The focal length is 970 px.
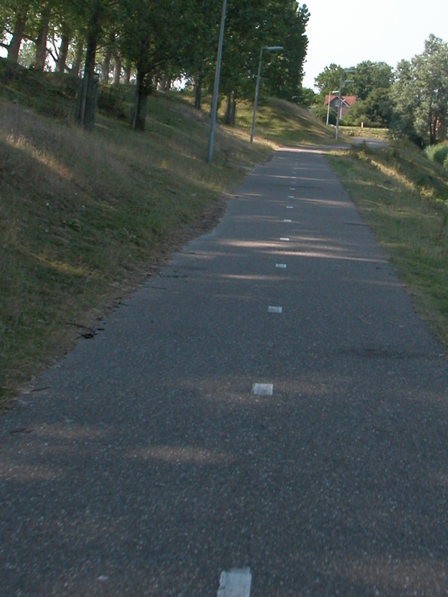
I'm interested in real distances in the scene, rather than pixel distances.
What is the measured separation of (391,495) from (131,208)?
12.2m

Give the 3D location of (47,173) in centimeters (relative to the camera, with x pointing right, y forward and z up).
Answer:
(-284, 1568, 203)

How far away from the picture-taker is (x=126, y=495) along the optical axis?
5366 mm

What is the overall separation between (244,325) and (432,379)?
235cm

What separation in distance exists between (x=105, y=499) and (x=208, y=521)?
62 centimetres

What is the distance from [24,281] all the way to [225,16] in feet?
93.8

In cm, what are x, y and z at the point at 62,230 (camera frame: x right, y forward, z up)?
(-221, 1345, 95)

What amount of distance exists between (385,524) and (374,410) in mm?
2081

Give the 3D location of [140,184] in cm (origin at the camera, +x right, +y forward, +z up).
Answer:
(-175, 2041, 241)

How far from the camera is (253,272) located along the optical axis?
44.1ft

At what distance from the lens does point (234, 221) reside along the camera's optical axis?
19.9 metres

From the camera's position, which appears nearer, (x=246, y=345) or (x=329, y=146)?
(x=246, y=345)

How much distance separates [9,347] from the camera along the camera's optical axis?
8.20 metres

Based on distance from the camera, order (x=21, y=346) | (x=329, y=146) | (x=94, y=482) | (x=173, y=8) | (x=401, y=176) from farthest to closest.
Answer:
(x=329, y=146) → (x=401, y=176) → (x=173, y=8) → (x=21, y=346) → (x=94, y=482)

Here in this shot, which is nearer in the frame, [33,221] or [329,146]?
[33,221]

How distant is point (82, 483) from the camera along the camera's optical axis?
18.1ft

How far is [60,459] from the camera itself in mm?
5861

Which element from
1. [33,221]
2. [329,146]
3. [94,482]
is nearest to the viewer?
[94,482]

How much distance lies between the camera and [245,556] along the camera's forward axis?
184 inches

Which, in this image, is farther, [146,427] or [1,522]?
[146,427]

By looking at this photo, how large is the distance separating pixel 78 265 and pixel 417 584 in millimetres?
8218

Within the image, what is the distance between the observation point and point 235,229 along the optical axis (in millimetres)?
18447

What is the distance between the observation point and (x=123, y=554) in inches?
184
